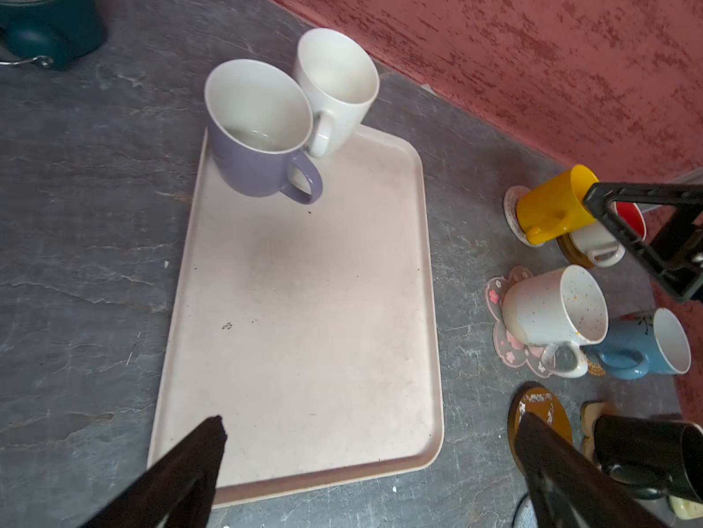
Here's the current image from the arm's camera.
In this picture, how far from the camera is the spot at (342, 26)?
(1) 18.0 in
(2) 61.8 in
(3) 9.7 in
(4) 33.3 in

(1)

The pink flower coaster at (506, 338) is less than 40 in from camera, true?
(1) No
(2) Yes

(2)

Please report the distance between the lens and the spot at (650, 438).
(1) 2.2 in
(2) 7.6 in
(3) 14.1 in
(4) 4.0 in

(3)

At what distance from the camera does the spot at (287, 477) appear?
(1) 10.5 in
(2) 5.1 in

(1)

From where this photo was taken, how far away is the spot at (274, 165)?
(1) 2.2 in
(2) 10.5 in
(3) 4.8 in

(2)

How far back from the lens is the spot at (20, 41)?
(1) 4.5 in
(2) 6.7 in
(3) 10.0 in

(3)

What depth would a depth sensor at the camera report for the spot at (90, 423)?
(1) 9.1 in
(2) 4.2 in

(1)

